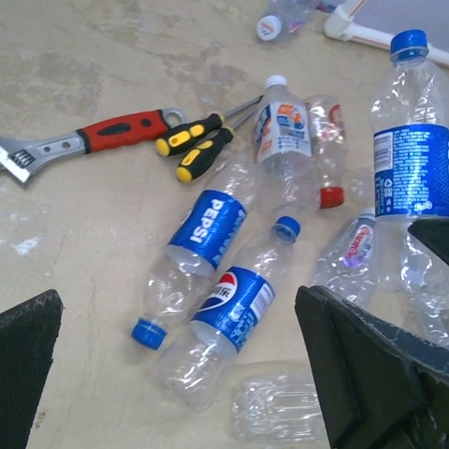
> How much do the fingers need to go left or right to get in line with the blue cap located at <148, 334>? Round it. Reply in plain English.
For the blue cap located at <148, 334>: 5 cm to the left.
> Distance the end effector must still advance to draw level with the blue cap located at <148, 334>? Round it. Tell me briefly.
Still 10 cm.
